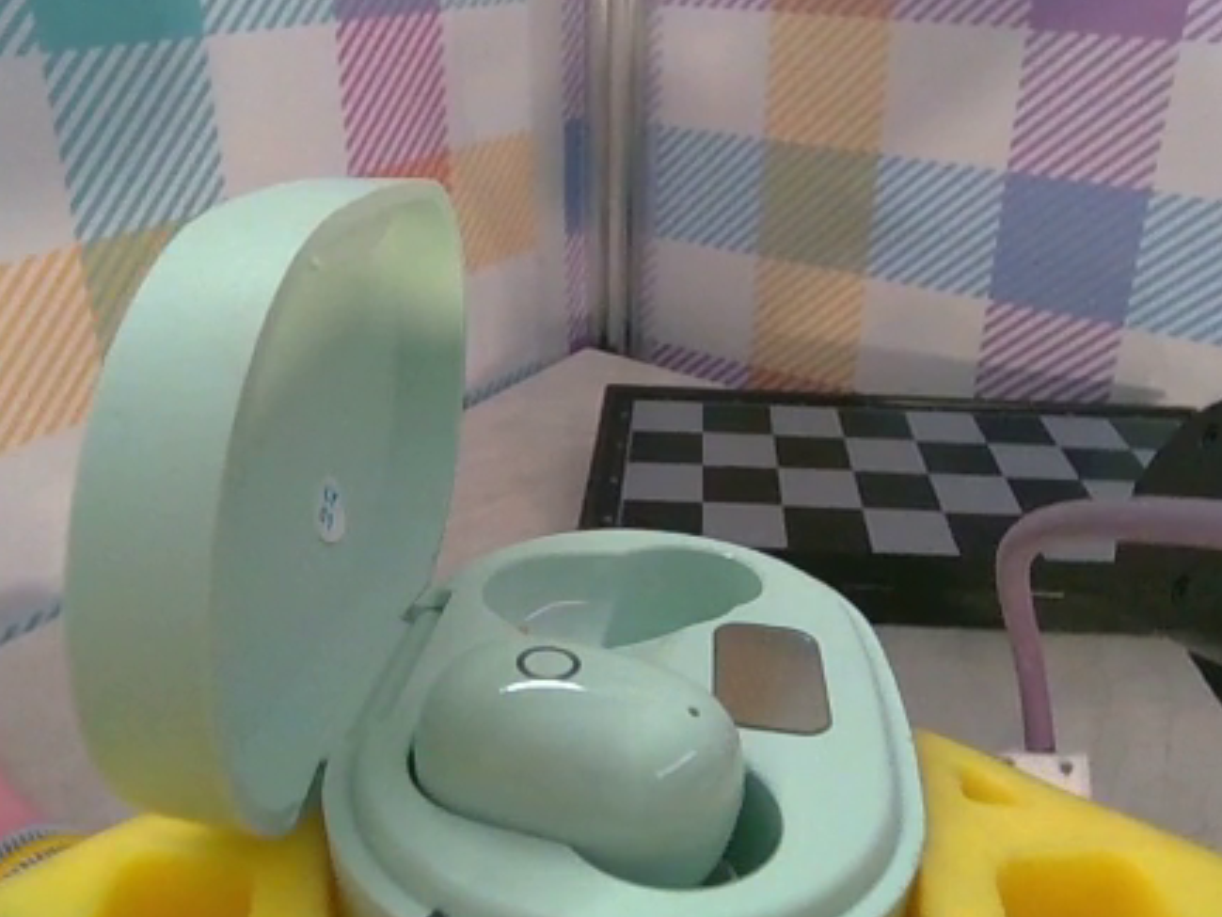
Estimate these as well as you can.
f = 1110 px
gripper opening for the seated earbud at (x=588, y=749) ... 1.2cm
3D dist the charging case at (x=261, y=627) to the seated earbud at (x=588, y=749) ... 2.1cm
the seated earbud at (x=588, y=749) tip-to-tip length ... 2.0cm
